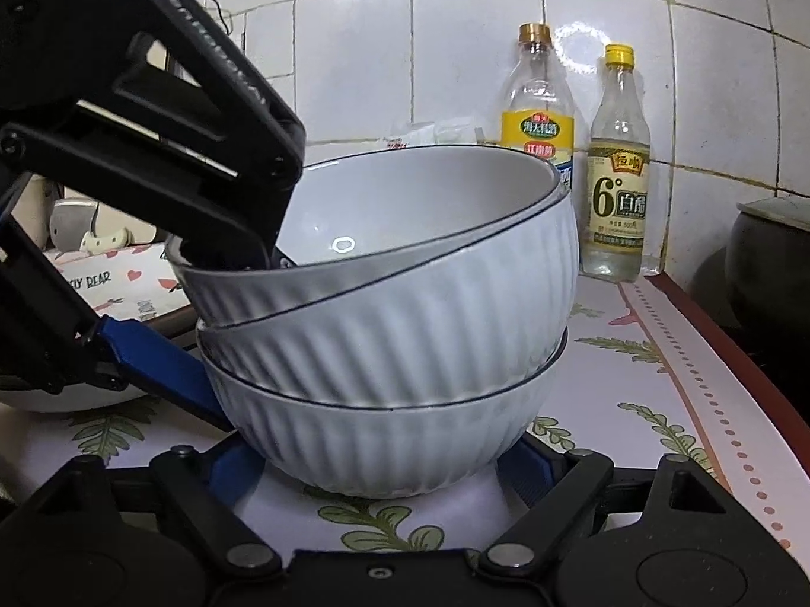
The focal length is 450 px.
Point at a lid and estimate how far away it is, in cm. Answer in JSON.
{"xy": [618, 54], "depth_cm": 34.1}
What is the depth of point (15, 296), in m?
0.114
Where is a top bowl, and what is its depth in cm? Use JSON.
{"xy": [364, 217], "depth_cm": 18.2}
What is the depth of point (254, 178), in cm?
9.7
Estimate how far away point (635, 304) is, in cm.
34.3
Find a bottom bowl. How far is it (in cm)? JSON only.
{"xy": [408, 450], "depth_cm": 9.4}
